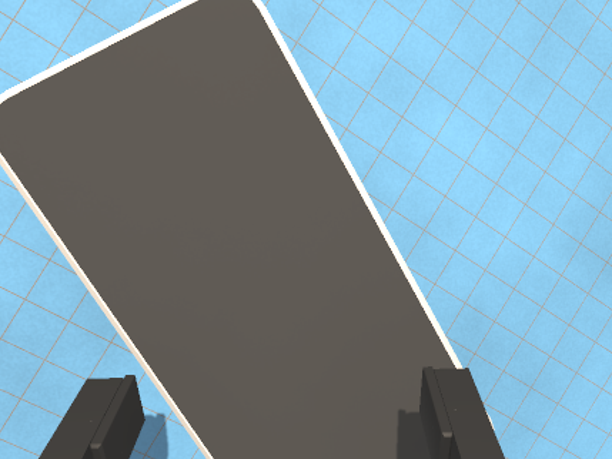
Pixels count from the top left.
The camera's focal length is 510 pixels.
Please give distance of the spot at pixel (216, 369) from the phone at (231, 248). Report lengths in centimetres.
3.1 centimetres.
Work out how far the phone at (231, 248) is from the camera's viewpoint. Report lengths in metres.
0.128 metres.
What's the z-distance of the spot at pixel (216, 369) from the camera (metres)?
0.130 metres.
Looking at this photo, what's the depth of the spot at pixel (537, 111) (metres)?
0.144 metres.
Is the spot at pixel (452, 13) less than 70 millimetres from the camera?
No.
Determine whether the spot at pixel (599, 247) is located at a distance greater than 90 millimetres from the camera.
Yes.
